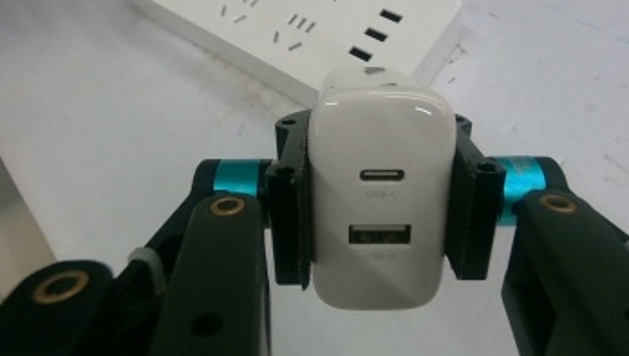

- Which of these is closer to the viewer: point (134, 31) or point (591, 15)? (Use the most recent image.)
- point (591, 15)
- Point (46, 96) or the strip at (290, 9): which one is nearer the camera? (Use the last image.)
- the strip at (290, 9)
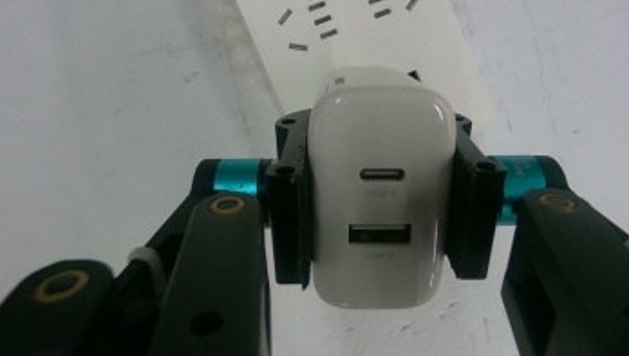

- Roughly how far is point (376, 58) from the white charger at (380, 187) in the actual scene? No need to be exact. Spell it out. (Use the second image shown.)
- four inches
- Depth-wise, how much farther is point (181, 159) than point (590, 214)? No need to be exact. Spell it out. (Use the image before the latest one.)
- six inches
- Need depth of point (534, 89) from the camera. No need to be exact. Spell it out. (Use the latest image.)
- eight inches
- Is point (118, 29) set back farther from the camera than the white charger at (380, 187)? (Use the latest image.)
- yes
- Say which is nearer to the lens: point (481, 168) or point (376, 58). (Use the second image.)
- point (481, 168)
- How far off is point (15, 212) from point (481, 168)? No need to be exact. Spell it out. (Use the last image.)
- eight inches
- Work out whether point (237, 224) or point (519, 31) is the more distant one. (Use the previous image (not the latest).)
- point (519, 31)
